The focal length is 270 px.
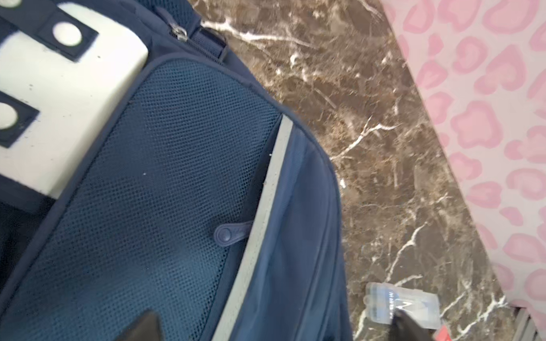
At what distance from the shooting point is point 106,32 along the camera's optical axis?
17.9 centimetres

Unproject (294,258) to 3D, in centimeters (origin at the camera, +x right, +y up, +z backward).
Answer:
(1.4, -5.8, -18.8)

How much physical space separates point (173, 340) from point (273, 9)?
382 mm

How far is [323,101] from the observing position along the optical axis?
38.1 cm

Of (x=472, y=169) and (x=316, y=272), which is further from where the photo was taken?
(x=472, y=169)

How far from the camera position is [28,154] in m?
0.145

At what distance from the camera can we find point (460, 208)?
1.642ft

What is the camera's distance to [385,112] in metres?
0.455

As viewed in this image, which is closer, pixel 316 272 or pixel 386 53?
pixel 316 272

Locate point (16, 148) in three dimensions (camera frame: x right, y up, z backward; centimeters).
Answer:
(-13.9, 1.1, -14.4)

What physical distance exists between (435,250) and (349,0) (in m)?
0.430

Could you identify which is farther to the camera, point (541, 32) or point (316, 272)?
point (541, 32)

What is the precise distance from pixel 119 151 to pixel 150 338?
0.108 m

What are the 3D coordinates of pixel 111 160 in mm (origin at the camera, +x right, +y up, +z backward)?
(-95, 6, -157)

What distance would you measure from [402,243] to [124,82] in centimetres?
39.0

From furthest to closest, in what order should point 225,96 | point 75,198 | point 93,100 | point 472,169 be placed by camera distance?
point 472,169 > point 225,96 > point 93,100 > point 75,198

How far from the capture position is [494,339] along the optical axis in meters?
0.451

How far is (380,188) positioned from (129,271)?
0.344m

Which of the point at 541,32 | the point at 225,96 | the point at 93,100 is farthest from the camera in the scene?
the point at 541,32

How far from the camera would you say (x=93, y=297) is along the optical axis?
0.140m

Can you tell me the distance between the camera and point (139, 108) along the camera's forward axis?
0.554ft

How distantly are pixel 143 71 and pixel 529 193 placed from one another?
0.651 metres

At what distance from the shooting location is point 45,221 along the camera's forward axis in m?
0.139
